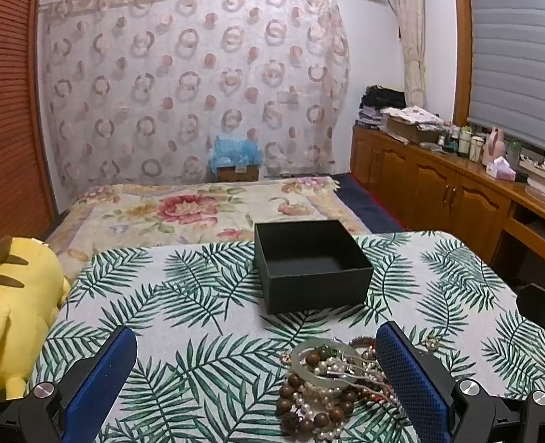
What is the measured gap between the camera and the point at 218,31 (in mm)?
1785

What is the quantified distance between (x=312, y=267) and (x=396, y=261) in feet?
0.47

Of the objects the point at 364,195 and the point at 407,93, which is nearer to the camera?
the point at 364,195

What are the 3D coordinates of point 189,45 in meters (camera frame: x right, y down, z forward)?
(-0.562, -1.254, 1.781)

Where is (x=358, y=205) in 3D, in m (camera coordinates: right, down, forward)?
(0.404, -0.079, 1.363)

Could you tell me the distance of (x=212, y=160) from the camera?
213.5 cm

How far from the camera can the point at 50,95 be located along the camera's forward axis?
5.203ft

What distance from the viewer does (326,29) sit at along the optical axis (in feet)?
6.33

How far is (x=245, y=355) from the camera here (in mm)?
283

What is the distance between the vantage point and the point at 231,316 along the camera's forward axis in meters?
0.33

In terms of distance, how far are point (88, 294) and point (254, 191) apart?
1155 mm

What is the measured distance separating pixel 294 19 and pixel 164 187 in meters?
1.58

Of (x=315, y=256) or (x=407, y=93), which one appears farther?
(x=407, y=93)

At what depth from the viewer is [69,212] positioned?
1.15m

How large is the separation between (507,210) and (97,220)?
1794 millimetres

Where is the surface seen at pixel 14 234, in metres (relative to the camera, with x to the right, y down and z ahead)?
(-0.919, 0.026, 0.767)

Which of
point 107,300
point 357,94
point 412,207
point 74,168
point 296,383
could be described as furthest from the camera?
point 357,94

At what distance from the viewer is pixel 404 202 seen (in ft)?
5.98

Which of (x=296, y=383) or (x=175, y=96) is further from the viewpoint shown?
(x=175, y=96)

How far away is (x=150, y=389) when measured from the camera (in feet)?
0.76

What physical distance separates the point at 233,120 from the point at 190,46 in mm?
651

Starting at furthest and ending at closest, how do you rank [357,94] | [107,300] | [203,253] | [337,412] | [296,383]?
1. [357,94]
2. [203,253]
3. [107,300]
4. [296,383]
5. [337,412]

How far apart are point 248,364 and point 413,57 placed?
2386mm
